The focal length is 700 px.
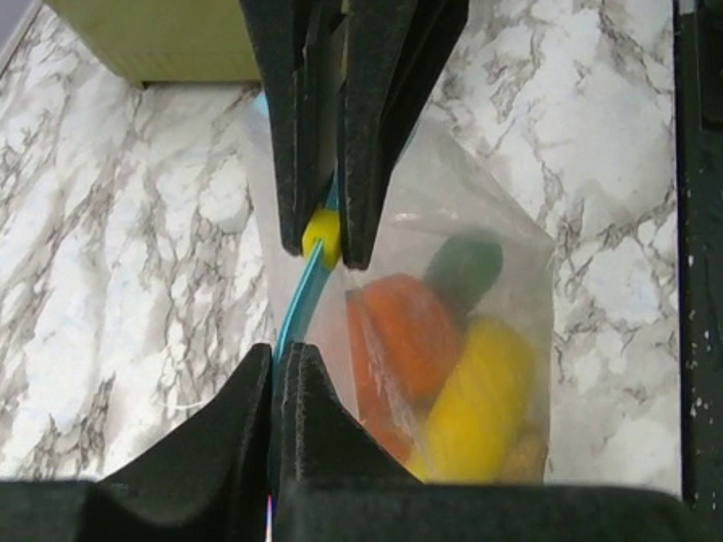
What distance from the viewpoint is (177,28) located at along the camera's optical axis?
0.552 metres

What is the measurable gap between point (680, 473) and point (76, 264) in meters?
0.465

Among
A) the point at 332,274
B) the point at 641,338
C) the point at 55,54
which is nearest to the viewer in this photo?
the point at 332,274

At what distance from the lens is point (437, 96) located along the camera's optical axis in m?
0.542

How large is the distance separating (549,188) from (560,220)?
28 millimetres

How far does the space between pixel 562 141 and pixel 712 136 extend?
9.0 centimetres

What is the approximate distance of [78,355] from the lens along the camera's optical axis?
0.520m

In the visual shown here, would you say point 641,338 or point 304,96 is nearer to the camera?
point 304,96

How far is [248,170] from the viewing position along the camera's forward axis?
0.558m

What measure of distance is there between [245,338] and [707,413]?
0.923 feet

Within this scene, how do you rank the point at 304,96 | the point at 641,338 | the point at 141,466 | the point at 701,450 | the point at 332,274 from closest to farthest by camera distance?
the point at 141,466 → the point at 304,96 → the point at 332,274 → the point at 701,450 → the point at 641,338

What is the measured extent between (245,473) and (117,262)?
514 mm

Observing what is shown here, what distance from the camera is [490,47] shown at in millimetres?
551

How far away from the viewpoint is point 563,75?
0.514 meters

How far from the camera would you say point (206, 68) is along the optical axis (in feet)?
1.969

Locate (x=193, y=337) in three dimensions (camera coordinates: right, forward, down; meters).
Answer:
(-0.121, 0.496, 0.048)

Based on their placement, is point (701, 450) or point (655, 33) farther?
point (655, 33)

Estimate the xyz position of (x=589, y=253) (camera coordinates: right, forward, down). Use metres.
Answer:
(0.137, 0.434, -0.011)

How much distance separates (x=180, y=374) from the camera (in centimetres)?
48.2

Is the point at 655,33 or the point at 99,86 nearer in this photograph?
the point at 655,33

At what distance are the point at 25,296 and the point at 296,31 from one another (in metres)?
0.514

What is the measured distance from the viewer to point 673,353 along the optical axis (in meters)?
0.388

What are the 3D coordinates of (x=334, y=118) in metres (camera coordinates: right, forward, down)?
(-0.007, 0.166, -0.036)
